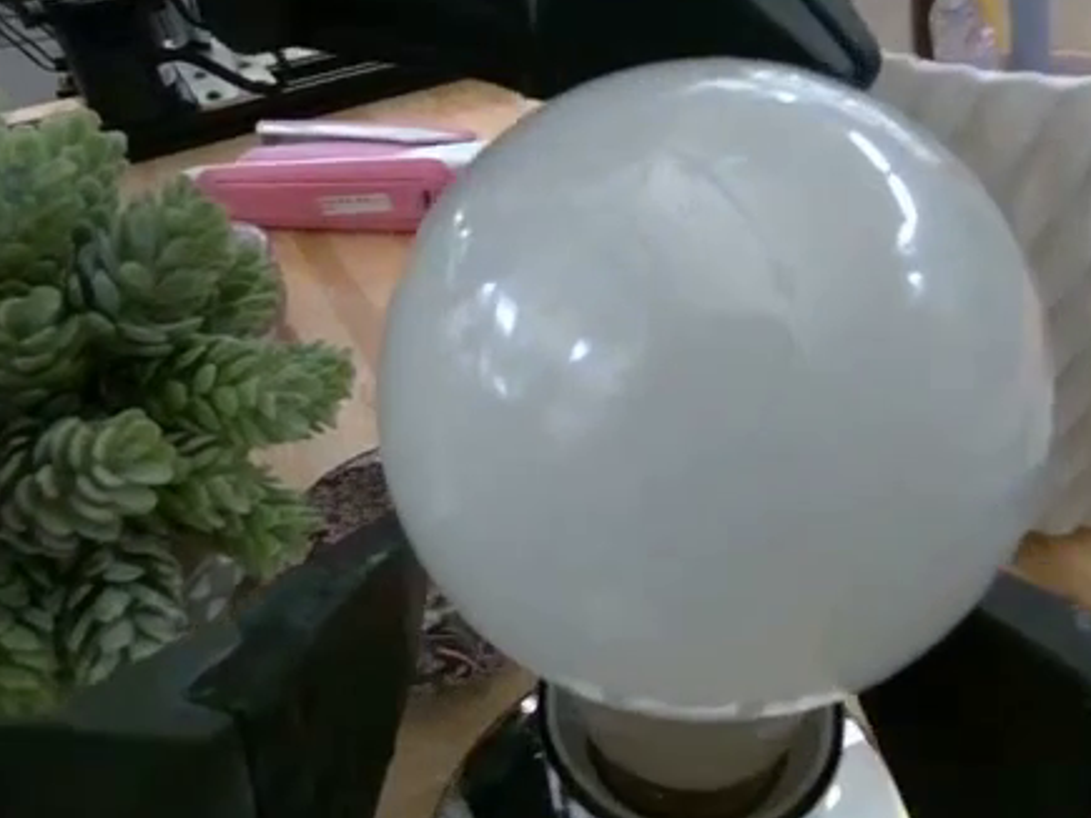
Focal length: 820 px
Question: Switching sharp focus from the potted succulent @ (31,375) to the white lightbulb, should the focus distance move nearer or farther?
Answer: nearer

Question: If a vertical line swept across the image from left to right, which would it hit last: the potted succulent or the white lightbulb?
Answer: the white lightbulb

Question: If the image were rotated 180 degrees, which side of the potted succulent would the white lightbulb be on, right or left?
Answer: left

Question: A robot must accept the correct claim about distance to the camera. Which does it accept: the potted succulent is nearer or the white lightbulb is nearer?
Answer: the white lightbulb is nearer

